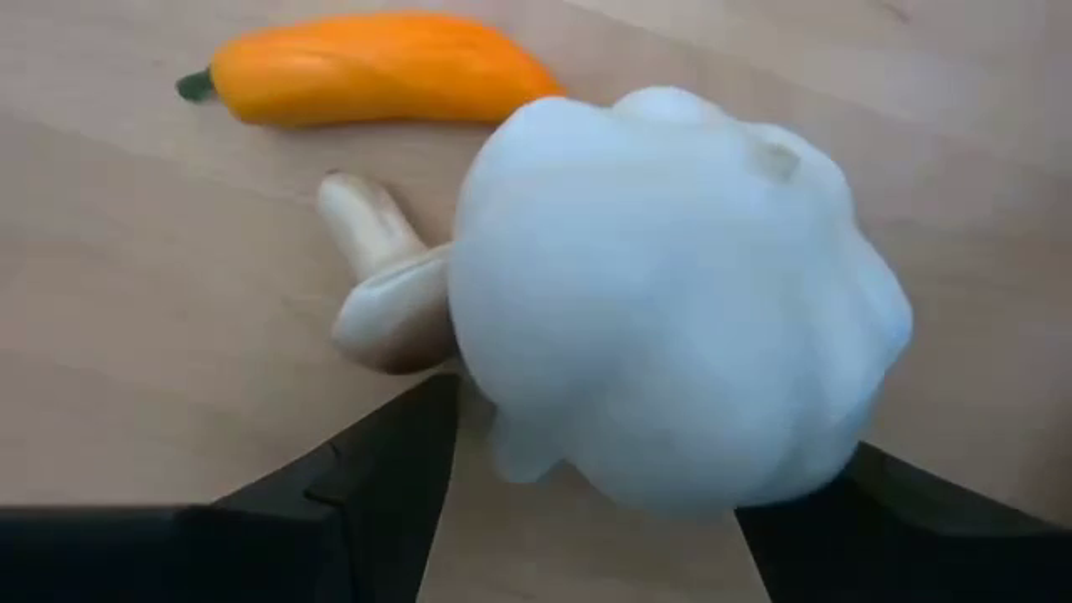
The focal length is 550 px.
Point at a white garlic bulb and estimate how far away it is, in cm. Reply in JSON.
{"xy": [670, 302], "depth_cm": 5.9}
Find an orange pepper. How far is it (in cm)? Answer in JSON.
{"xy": [377, 72], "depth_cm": 8.3}
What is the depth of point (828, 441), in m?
0.06
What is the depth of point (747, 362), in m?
0.06
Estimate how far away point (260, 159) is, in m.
0.10
